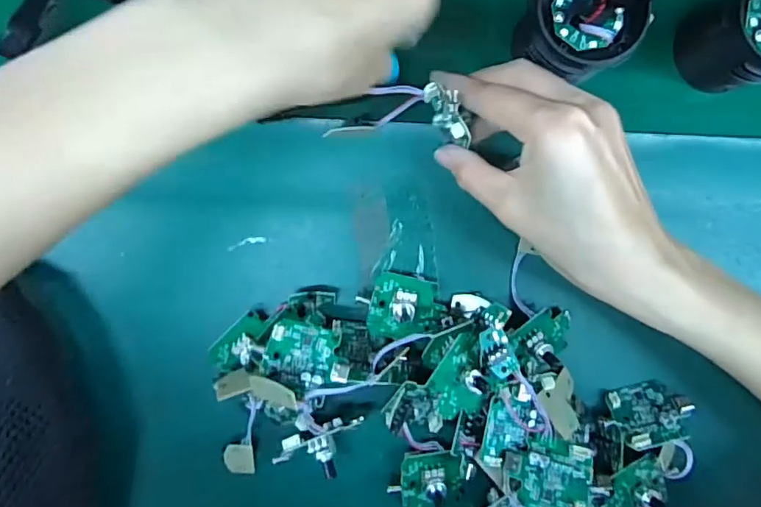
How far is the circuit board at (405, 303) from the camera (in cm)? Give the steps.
Opposite edges: (368, 310), (445, 310)
True size ≈ 4.4 cm
Size in pixels = 445 − 368 = 77 px
Focal length ≈ 520 px
Depth = focal length × true size ÷ size in pixels = 520 × 4.4 ÷ 77 = 29.7 cm
